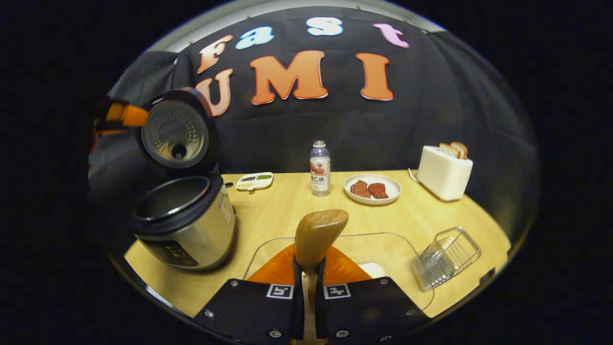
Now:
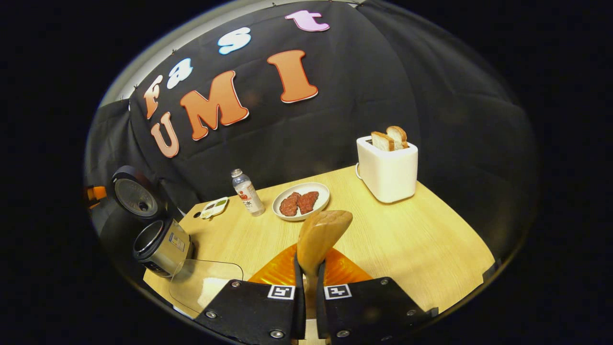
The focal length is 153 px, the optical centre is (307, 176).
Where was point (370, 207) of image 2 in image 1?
[429, 203]
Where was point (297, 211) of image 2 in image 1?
[370, 196]
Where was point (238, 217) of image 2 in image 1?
[294, 195]
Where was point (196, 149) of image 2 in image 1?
[249, 114]
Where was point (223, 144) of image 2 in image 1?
[286, 116]
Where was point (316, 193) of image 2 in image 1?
[383, 184]
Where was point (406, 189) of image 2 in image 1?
[459, 192]
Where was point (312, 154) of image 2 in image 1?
[373, 150]
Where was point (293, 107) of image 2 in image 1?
[368, 103]
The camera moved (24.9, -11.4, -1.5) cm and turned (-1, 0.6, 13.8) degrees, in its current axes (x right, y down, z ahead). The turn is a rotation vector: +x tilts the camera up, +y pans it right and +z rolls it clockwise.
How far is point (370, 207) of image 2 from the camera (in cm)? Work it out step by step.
Match in image 1: (429, 203)
Lens distortion: too large to triangulate
Depth ≈ 40.4 cm
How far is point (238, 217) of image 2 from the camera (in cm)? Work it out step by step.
Match in image 1: (294, 195)
Lens distortion: too large to triangulate
Depth ≈ 56.2 cm
